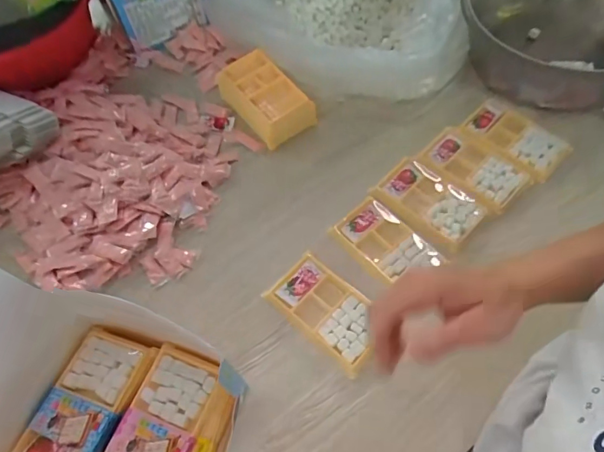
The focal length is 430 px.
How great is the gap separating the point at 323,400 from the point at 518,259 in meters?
0.238

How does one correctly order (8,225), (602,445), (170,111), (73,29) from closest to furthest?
(602,445)
(8,225)
(170,111)
(73,29)

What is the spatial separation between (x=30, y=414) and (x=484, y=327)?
36.7cm

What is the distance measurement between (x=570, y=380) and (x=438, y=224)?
0.282m

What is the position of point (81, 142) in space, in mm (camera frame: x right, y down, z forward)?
(-305, -116, 596)

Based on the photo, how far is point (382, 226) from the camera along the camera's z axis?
20.97 inches

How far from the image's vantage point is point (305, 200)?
59.2cm

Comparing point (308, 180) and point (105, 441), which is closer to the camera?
point (105, 441)

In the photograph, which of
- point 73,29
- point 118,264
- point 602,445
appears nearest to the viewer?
point 602,445

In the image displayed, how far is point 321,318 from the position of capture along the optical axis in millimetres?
483

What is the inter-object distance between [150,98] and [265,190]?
0.873ft

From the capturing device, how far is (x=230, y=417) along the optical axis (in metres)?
0.402

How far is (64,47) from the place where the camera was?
2.661 ft

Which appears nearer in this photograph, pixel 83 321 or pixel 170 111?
pixel 83 321

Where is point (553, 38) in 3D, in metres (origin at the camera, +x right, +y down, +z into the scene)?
(0.468, -0.348, 0.799)

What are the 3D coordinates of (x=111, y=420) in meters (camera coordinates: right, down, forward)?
(-0.170, 0.175, 0.385)

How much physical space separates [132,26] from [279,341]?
0.571 m

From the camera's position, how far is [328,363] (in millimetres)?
463

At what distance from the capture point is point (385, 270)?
1.658 feet

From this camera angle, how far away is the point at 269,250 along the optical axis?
0.554 m

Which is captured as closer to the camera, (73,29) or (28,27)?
(28,27)

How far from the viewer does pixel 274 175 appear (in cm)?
60.1

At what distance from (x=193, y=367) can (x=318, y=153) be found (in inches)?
13.35
